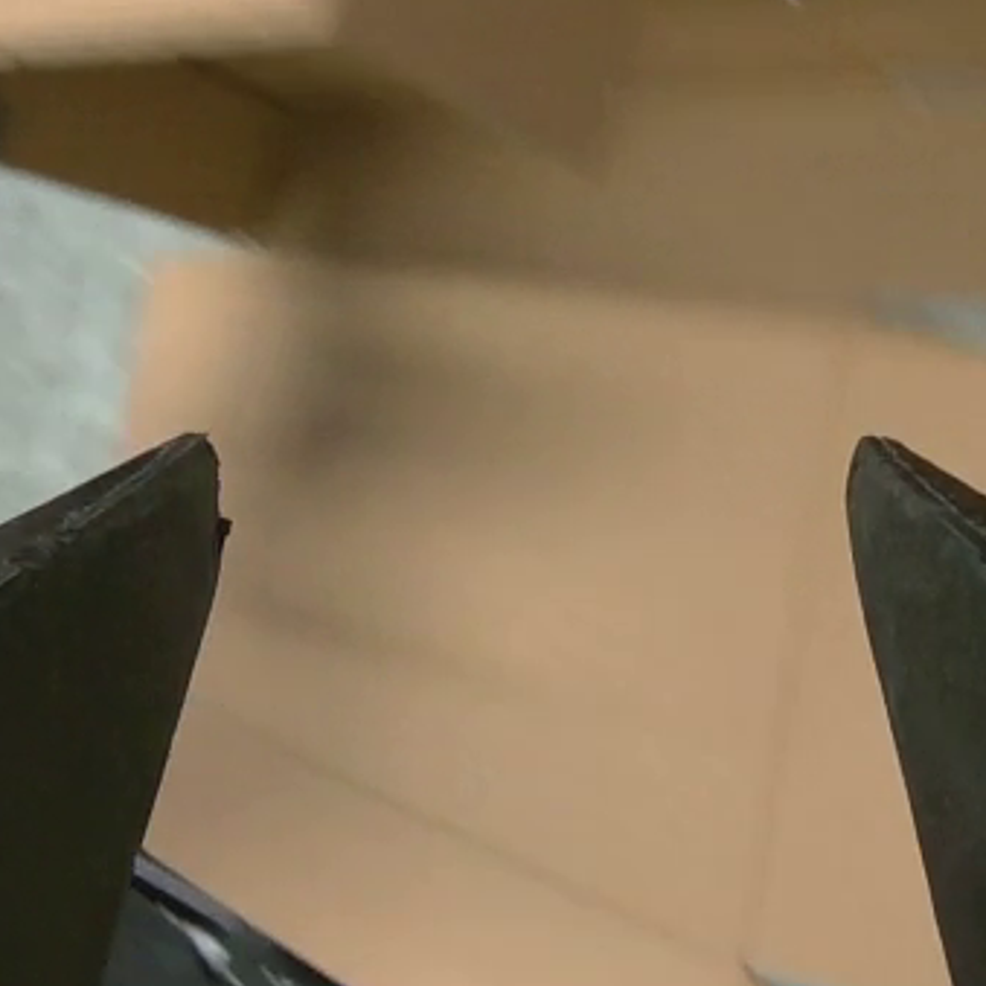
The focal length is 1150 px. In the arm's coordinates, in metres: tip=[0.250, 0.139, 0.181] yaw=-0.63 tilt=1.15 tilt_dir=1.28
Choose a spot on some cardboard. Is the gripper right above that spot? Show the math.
Cardboard: pixel (533, 751)
Going straight down, the gripper lands at: (965, 490)
Offset right in the picture ≈ -0.135 m
Offset up in the picture ≈ -0.078 m
Picture right, in the arm's axes = (cos(yaw), sin(yaw)) = (cos(-0.63), sin(-0.63)) = (0.808, -0.589)
Picture up, in the arm's axes = (-sin(yaw), cos(yaw)) = (0.589, 0.808)
Move = offset right · picture right + offset up · picture up = -0.135 · (0.808, -0.589) + (-0.078) · (0.589, 0.808) = (-0.155, 0.016) m
Target = tip + move = (0.250, 0.139) + (-0.155, 0.016) = (0.095, 0.155) m
Distance to move = √((-0.155)² + 0.016²) = 0.156 m
Lined up (within 0.02 m)? 0.156 ≥ 0.02, so no
